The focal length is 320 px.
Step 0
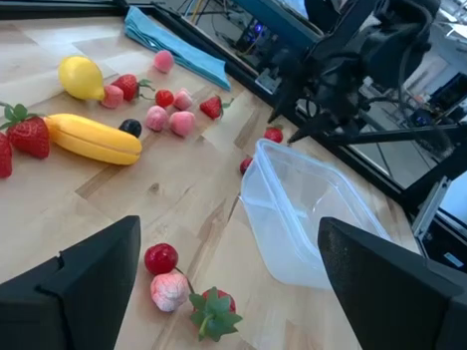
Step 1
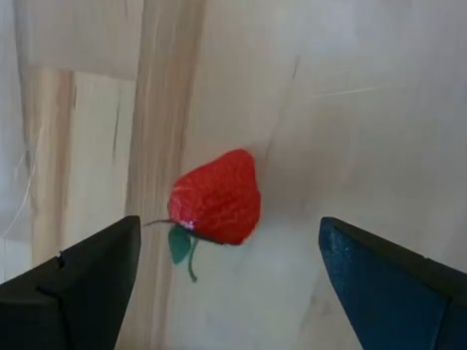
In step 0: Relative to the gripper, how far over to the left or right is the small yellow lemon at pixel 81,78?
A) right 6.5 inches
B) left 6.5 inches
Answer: B
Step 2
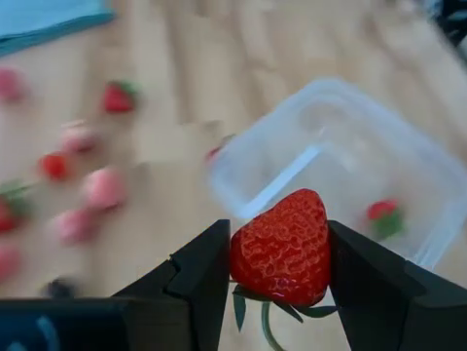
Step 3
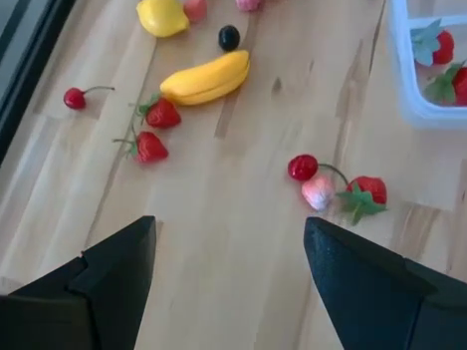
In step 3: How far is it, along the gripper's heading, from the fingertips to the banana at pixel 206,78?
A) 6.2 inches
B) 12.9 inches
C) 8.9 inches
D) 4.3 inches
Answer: C
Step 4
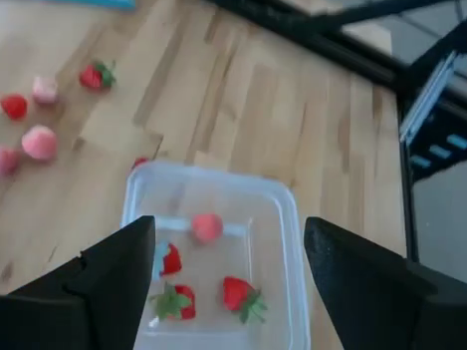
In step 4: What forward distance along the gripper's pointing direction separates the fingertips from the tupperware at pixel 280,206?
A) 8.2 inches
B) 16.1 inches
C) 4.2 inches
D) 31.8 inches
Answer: A
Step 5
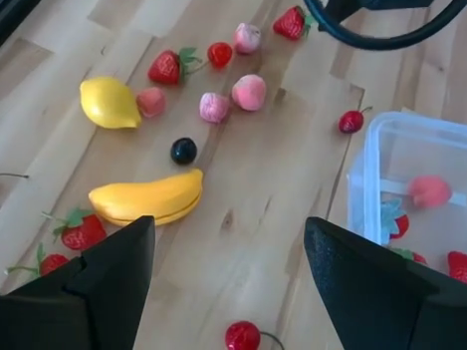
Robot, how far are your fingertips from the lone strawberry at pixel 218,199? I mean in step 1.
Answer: 0.4 inches
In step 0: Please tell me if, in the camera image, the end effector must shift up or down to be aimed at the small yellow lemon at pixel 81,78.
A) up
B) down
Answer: A
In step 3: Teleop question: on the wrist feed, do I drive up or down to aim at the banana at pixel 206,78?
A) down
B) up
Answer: B
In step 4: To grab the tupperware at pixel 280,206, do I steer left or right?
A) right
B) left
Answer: A
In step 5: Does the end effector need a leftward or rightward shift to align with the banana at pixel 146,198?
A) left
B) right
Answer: A
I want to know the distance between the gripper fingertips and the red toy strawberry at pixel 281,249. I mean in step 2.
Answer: 0.8 inches
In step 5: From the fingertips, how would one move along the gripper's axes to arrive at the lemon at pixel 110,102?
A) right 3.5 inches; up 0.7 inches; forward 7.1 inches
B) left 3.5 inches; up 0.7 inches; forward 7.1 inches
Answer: B
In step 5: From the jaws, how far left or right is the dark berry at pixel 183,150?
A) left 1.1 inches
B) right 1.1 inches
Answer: A
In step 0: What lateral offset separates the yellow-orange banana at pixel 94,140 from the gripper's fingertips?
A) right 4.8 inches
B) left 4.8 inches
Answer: B
